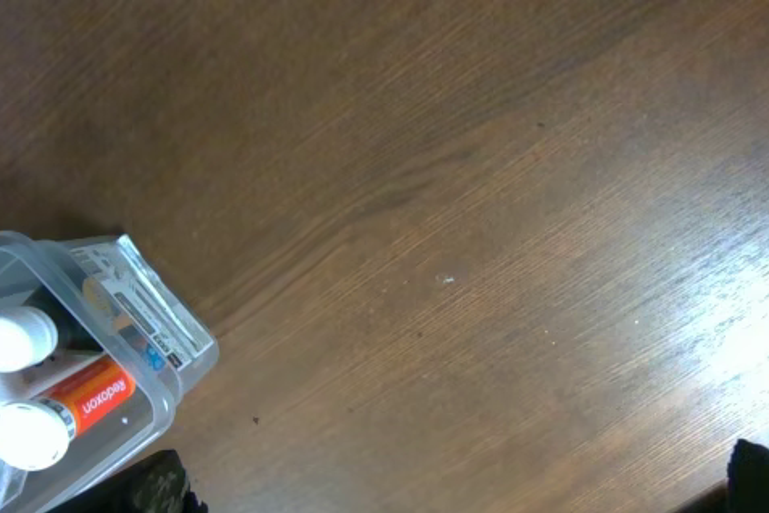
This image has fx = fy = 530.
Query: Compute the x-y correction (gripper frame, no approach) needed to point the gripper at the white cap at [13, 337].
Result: 0.207 meters left; 0.055 meters down
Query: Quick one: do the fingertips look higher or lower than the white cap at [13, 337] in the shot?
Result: Lower
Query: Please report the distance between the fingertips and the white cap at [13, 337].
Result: About 0.259 meters
